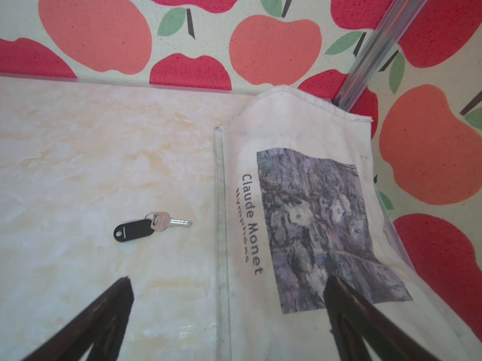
how much further does the gripper need to advance to be level with the printed canvas bag at pixel (296, 156)
Report lengths in cm. A rough figure will do. Tell me briefly.
Something like 17 cm.
how far do the fingers have to go forward to get to the black tag at pixel (133, 229)
Report lengths in cm. A rough figure will do. Tell me briefly.
14 cm forward.
hmm, the printed canvas bag at pixel (296, 156)... left of my hand or right? Answer in a sentence.
It's right for the printed canvas bag at pixel (296, 156).
